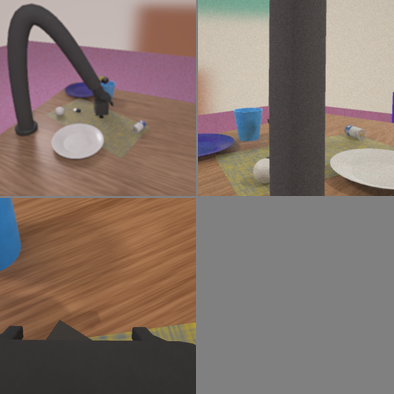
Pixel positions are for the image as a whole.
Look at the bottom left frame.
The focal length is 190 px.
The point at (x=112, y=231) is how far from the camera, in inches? 8.0
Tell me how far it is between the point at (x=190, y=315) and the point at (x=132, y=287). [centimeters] 5.5
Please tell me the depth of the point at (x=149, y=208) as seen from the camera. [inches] 8.7
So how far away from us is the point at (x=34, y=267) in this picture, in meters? 0.178
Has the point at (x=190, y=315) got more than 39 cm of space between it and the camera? no
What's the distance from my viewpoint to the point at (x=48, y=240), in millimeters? 192
